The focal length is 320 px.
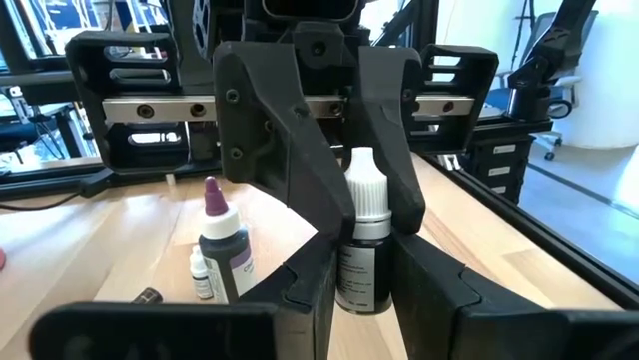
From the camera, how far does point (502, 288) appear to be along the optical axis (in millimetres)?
64

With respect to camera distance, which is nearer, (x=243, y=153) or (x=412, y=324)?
(x=412, y=324)

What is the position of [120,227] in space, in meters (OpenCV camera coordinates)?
(-0.247, 0.053, 0.392)

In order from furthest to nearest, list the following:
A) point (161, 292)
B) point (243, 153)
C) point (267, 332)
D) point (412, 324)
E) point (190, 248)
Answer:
point (190, 248) > point (161, 292) > point (243, 153) > point (412, 324) > point (267, 332)

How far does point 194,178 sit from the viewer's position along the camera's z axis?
51.0 cm

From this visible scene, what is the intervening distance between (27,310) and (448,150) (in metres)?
0.36

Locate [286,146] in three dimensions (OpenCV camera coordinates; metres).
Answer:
(-0.012, -0.012, 0.107)

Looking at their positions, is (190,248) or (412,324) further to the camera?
(190,248)

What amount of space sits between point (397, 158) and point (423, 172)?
1.315 feet

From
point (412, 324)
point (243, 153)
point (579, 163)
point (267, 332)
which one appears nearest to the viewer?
point (267, 332)

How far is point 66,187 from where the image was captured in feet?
1.58

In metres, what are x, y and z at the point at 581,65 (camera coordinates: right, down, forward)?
(1.942, -0.885, 2.396)

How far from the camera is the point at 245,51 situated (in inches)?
4.57

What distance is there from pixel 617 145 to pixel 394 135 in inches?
128.95

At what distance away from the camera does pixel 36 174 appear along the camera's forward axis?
517mm

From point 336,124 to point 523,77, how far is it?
0.58 meters

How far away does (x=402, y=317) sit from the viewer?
0.280ft

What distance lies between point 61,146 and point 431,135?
243.7cm

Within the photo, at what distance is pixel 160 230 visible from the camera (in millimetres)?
380

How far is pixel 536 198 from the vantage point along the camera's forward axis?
6.544 ft

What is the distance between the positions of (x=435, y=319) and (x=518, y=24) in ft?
11.55

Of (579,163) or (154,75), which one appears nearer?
(154,75)

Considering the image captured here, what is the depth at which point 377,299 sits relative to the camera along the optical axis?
94 millimetres
